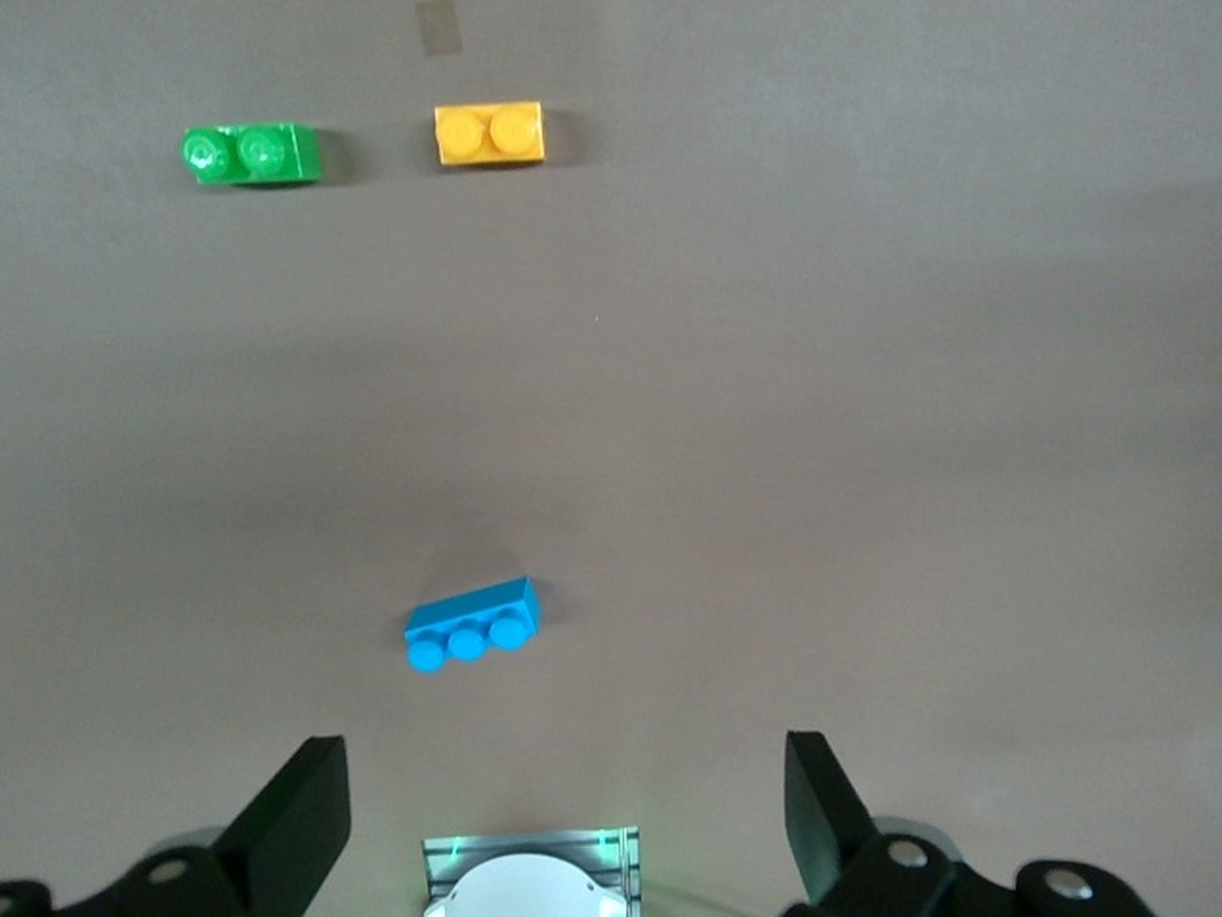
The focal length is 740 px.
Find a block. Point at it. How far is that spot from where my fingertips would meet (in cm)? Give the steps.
Where the fingertips would meet: at (570, 746), depth ≈ 16.4 cm
Block: at (499, 616), depth ≈ 55.5 cm
Ahead = object depth - fingertip depth = 55.5 - 16.4 = 39.1 cm
Right of the fingertips ≈ -7.8 cm
Down from the fingertips ≈ 5.0 cm
Straight-line distance = √(ahead² + right² + down²) = √(39.1² + (-7.8)² + 5.0²) = 40.2 cm
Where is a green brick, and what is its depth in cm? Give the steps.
Pixel: (226, 153)
Edge pixels: (250, 124), (252, 181)
Apparent size = √((252 - 250)² + (181 - 124)²) = 57 px
True size ≈ 3.2 cm
Depth = focal length · true size / apparent size = 740 · 3.2 / 57 = 41.5 cm
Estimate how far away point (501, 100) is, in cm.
46.5
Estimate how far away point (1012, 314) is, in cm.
52.5
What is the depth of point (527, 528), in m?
0.572
